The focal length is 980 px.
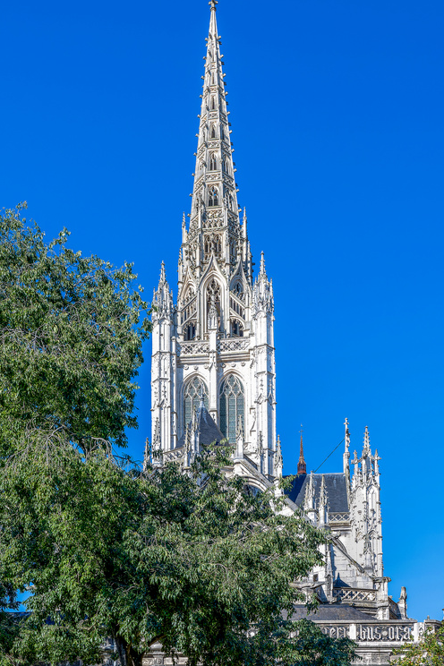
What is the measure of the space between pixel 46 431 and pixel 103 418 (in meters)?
1.63

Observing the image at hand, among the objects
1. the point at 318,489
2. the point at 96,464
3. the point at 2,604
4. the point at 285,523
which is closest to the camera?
the point at 96,464

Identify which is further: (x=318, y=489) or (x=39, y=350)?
(x=318, y=489)

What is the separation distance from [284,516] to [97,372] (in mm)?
6137

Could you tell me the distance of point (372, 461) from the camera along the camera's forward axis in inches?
2800

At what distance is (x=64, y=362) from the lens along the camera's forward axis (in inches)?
811

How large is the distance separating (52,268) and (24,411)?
3.64 m

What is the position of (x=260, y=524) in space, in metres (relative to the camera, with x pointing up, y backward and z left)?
(-4.92, -24.93, -1.00)

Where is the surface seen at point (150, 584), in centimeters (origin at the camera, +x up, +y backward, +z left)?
(-547, -2101, 155)

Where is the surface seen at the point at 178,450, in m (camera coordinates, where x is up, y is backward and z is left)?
(-9.14, -75.37, 3.37)

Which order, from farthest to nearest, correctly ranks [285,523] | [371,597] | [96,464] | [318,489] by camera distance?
[318,489] > [371,597] > [285,523] > [96,464]

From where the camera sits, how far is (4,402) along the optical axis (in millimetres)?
21298

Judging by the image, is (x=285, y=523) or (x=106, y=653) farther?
(x=106, y=653)

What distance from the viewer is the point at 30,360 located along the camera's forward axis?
20254mm

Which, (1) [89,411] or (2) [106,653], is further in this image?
(2) [106,653]

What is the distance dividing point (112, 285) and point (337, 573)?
138 ft

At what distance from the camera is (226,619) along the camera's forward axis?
2211 cm

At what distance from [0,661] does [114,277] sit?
1102cm

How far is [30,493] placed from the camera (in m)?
20.6

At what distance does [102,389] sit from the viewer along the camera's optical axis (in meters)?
21.5

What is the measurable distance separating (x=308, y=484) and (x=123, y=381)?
4726cm

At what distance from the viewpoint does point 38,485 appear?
19.3 meters

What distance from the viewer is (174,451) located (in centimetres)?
7579
